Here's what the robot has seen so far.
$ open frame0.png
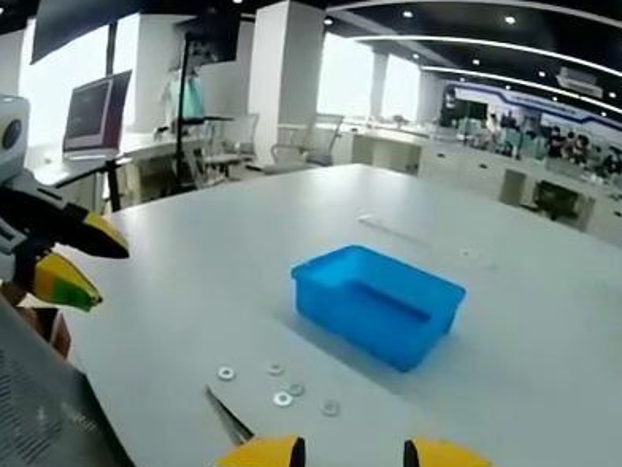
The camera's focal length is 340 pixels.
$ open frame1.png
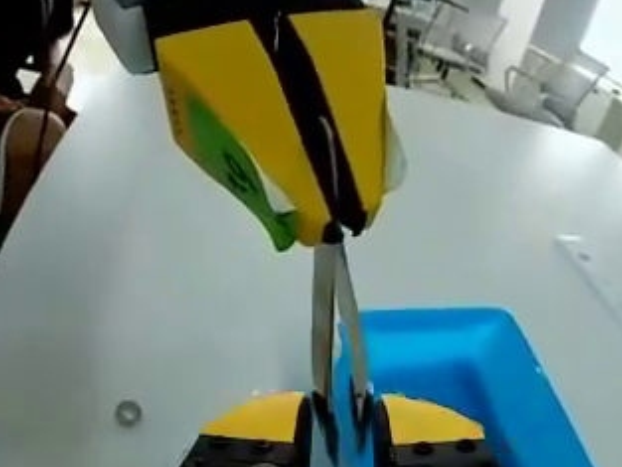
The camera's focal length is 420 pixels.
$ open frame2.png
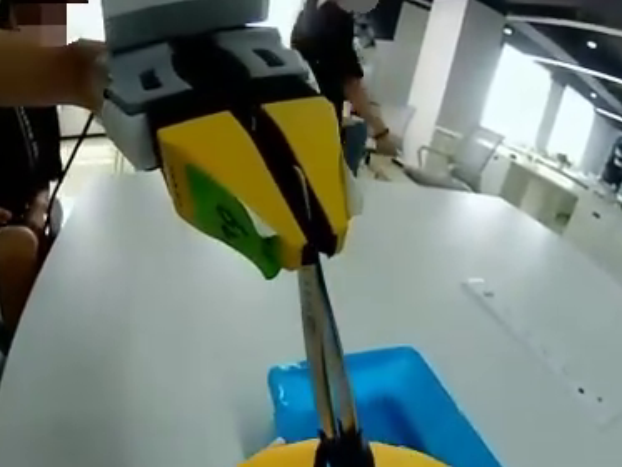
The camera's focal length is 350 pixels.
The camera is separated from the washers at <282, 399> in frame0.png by 26.2 centimeters.
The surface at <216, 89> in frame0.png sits 384.1 centimeters from the camera.
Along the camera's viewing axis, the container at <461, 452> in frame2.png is 19.1 centimeters out.
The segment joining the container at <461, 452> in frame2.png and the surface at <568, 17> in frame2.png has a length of 436.2 centimeters.
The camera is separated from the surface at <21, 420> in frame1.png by 17.7 centimeters.
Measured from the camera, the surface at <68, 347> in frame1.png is 22.4 centimeters away.
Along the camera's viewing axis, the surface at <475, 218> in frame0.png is 81.2 centimeters out.
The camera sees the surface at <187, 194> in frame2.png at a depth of 9.6 centimeters.
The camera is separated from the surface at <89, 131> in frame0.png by 82.0 centimeters.
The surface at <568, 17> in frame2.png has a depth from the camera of 253.3 centimeters.
